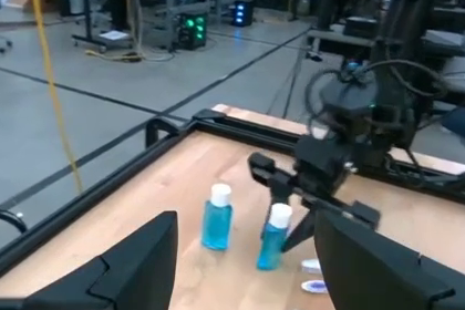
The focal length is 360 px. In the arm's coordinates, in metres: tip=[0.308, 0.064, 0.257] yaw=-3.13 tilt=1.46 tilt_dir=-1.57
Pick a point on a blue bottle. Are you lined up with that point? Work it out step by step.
Blue bottle: pixel (219, 209)
Spot straight below the gripper: below the picture
Error right in the picture ≈ 0.016 m
Error up in the picture ≈ 0.279 m
Picture right, in the arm's axes = (cos(yaw), sin(yaw)) = (cos(-3.13), sin(-3.13)) = (-1.000, -0.012)
Picture up, in the arm's axes = (-sin(yaw), cos(yaw)) = (0.012, -1.000)
Move = error right × picture right + error up × picture up = 0.016 × (-1.000, -0.012) + 0.279 × (0.012, -1.000) = (-0.013, -0.279) m
Target = tip + move = (0.308, 0.064) + (-0.013, -0.279) = (0.295, -0.215) m
Distance to move = √((-0.013)² + (-0.279)²) = 0.279 m
Lined up (within 0.02 m)? 0.279 ≥ 0.02, so no
